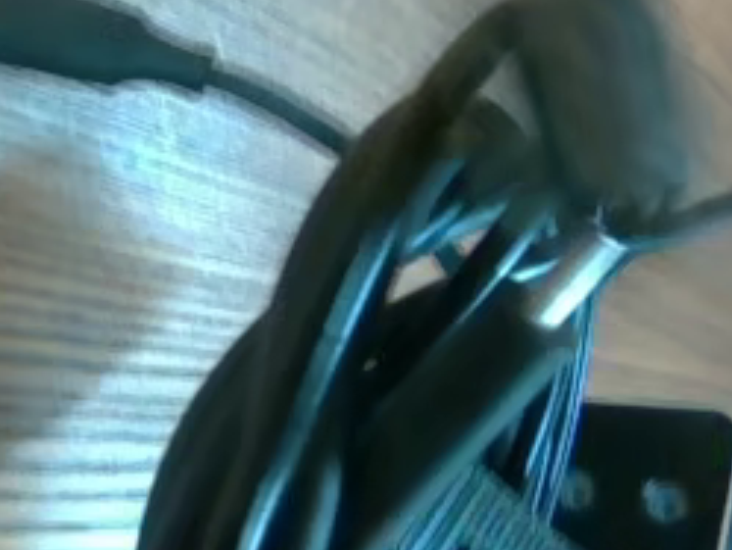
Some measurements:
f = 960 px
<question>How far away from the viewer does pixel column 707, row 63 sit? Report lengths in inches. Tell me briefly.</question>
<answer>The range from the camera to pixel column 707, row 63 is 16.1 in.</answer>
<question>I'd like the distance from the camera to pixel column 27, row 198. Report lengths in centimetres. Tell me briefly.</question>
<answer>From the viewpoint of this photo, pixel column 27, row 198 is 19.2 cm away.</answer>
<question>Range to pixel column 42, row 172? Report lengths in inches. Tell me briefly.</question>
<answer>From the lens, pixel column 42, row 172 is about 7.6 in away.</answer>
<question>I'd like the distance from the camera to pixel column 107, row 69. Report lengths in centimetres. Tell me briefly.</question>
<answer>Pixel column 107, row 69 appears at a camera distance of 19.7 cm.</answer>
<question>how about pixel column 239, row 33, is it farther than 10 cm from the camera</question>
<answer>Yes</answer>
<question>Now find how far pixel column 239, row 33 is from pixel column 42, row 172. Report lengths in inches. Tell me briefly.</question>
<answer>The real-world distance between pixel column 42, row 172 and pixel column 239, row 33 is approximately 2.3 in.</answer>
